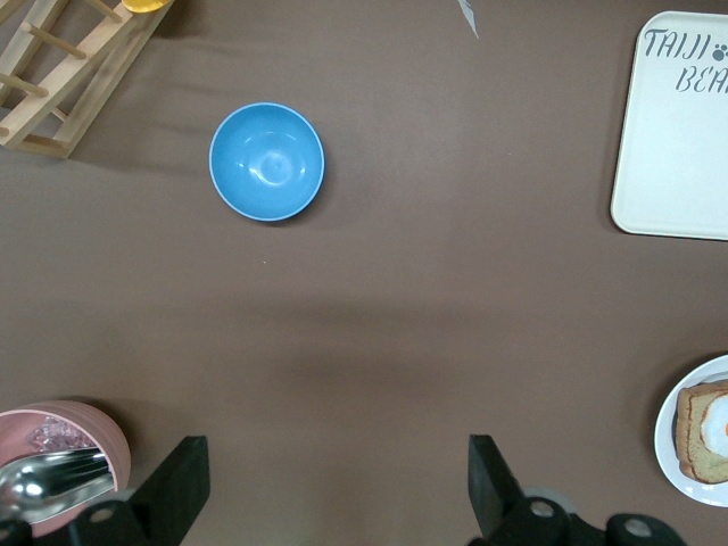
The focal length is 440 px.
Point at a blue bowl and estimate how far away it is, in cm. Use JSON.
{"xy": [266, 152], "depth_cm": 54.3}
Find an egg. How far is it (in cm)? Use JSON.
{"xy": [711, 425], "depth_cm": 56.9}
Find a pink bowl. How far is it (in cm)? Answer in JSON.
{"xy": [18, 421], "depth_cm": 57.7}
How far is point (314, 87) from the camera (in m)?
0.55
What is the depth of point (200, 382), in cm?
60.8
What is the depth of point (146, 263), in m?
0.58
